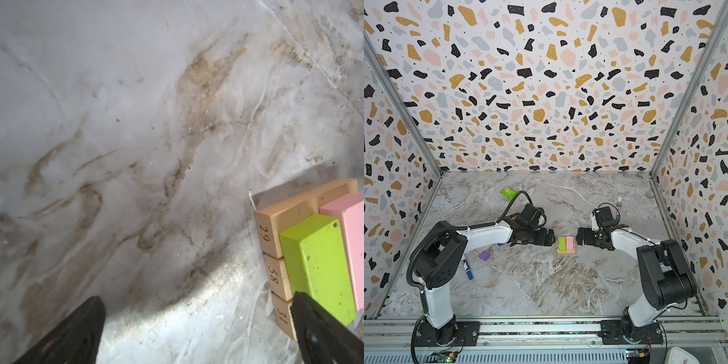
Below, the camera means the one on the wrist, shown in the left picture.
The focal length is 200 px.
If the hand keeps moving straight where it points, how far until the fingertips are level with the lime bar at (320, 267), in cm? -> 1.8
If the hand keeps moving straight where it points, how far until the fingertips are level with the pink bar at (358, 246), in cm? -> 3.0
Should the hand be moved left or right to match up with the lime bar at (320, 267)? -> right
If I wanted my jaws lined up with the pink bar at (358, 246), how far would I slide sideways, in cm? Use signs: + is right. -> 9.4
